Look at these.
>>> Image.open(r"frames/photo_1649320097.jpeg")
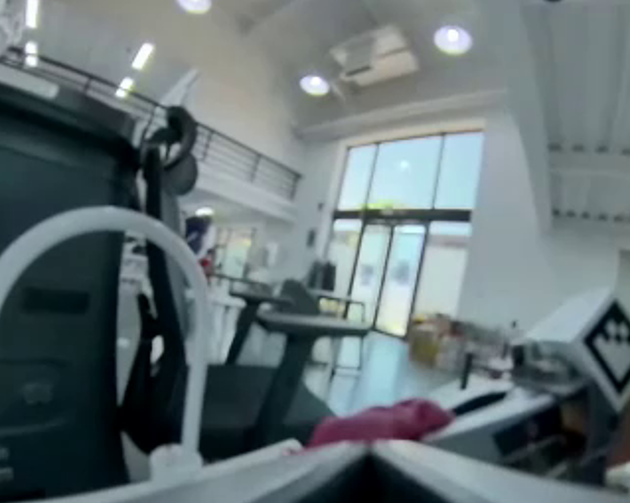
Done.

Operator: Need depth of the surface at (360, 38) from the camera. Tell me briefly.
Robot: Around 15.4 feet.
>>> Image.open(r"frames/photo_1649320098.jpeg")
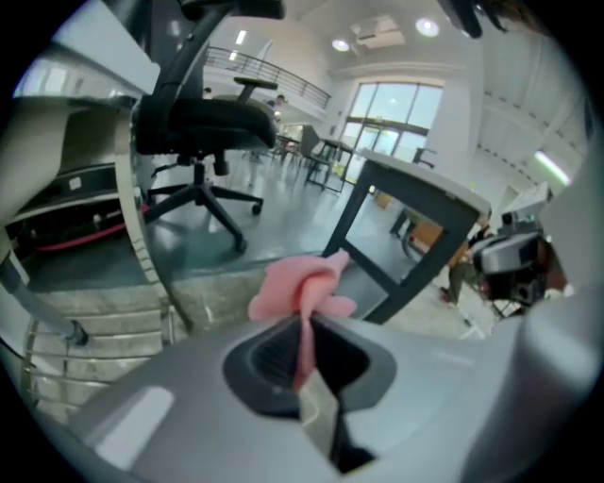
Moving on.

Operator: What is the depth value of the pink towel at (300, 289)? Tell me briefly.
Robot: 0.4 feet or so.
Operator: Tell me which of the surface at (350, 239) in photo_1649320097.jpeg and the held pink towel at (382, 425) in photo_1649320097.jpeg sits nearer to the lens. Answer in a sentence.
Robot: The held pink towel at (382, 425) in photo_1649320097.jpeg is the nearer one.
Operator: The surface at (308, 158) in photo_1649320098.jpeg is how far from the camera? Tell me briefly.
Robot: Looks like 5.6 feet.
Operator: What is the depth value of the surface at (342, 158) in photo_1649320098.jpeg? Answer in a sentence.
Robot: Its depth is about 15.3 feet.
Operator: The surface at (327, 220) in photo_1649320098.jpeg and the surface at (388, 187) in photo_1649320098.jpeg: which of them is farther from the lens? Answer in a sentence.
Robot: It's the surface at (327, 220) in photo_1649320098.jpeg.
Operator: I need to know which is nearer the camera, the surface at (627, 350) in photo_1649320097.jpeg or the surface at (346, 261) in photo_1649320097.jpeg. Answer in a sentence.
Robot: That would be the surface at (627, 350) in photo_1649320097.jpeg.
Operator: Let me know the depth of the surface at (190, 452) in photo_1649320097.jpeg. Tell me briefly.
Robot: Close to 0.9 feet.
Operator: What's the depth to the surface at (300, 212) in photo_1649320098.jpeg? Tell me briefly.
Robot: 3.2 feet, roughly.
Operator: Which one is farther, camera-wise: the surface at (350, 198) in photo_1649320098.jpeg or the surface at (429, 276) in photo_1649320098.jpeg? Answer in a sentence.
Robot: The more distant is the surface at (350, 198) in photo_1649320098.jpeg.
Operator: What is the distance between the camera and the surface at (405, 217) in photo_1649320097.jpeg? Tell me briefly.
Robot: 18.4 feet, roughly.
